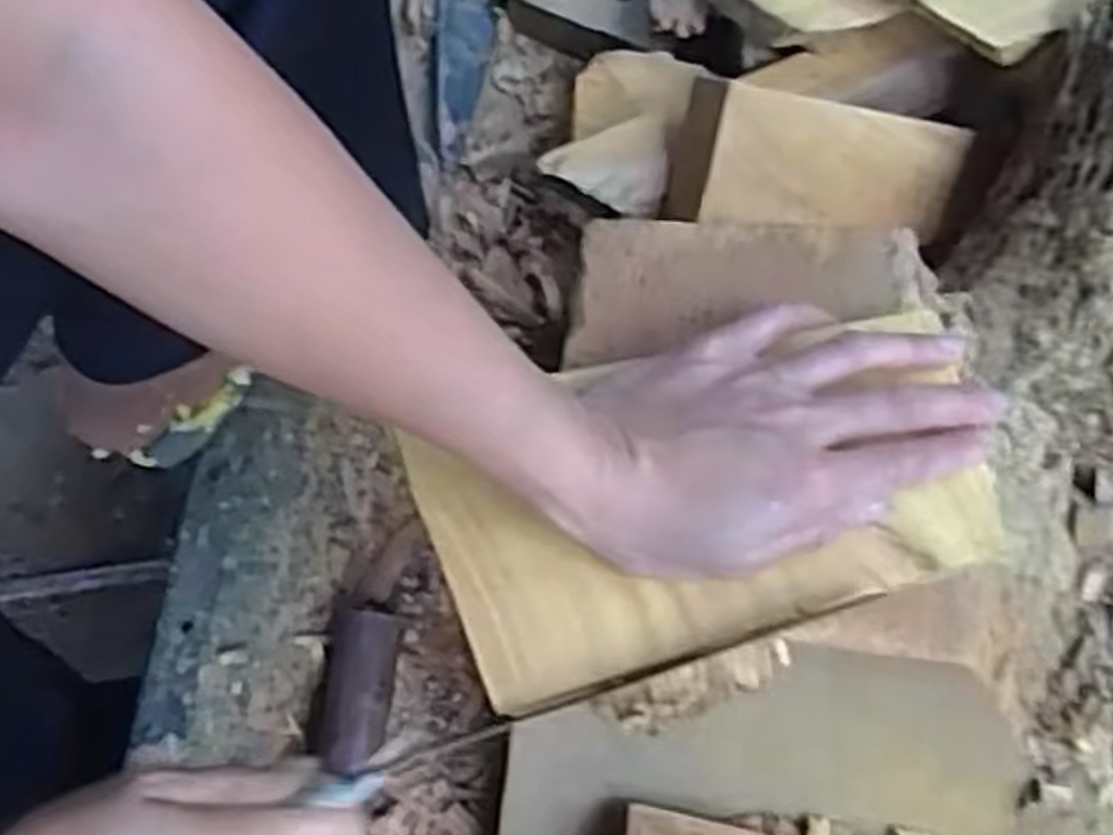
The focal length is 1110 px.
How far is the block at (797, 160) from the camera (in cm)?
59.0
